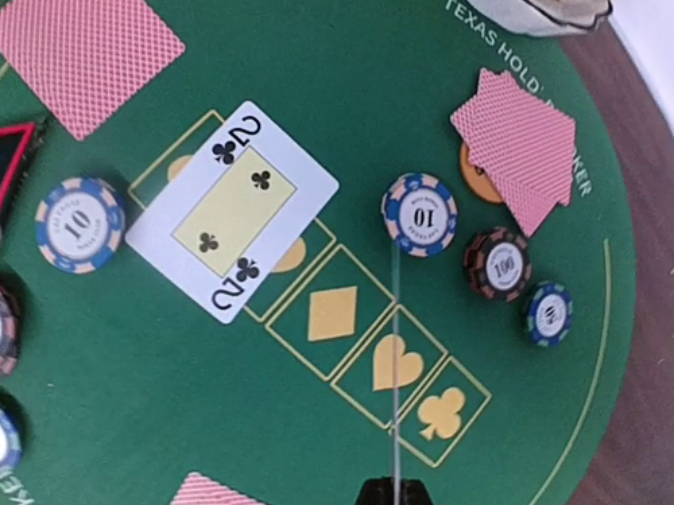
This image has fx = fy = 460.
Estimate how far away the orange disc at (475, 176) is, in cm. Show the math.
Actual size ≈ 3.5 cm
Edge pixels: (460, 154), (494, 203)
Size in pixels = √((494 - 460)² + (203 - 154)²) = 60 px
Distance from the camera = focal length × actual size / size in pixels = 460 × 3.5 / 60 = 26.8 cm
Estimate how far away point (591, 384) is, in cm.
30.8
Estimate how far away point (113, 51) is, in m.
0.175
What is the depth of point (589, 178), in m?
0.301
